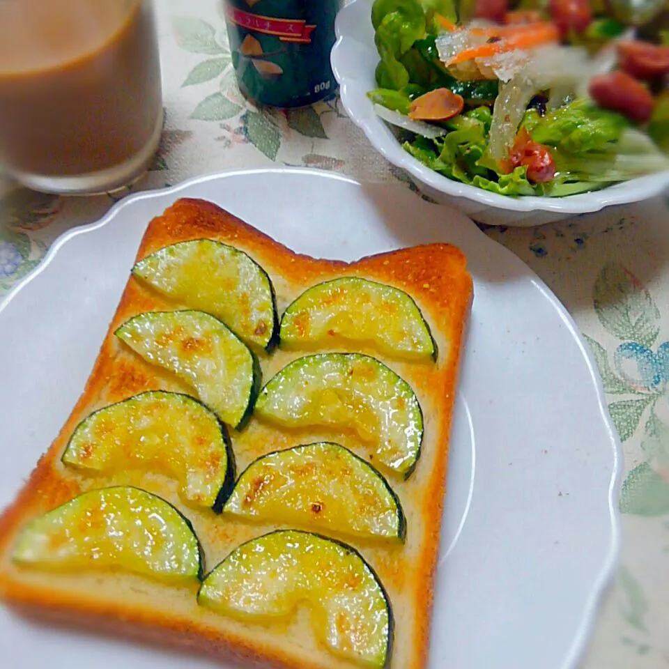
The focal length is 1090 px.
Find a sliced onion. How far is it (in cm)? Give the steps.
Location: (528, 86)
Edges: (488, 150), (574, 47)
Span in the image = sqrt((574 - 488)**2 + (150 - 47)**2) = 134 px
Actual span ~ 4.8 cm
Distance = focal length * actual span / span in the image = 1090 * 4.8 / 134 = 39.0 cm
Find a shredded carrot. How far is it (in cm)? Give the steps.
Location: (511, 42)
Edges: (446, 63), (557, 30)
Span in the image = sqrt((557 - 446)**2 + (63 - 30)**2) = 116 px
Actual span ~ 4.2 cm
Distance = focal length * actual span / span in the image = 1090 * 4.2 / 116 = 39.5 cm
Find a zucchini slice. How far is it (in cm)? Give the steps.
Location: (113, 536)
Edges: (21, 533), (197, 540)
Span in the image = sqrt((197 - 21)**2 + (540 - 533)**2) = 176 px
Actual span ~ 5.2 cm
Distance = focal length * actual span / span in the image = 1090 * 5.2 / 176 = 32.2 cm
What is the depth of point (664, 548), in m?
0.348
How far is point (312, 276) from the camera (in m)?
0.375
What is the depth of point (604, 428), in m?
0.350
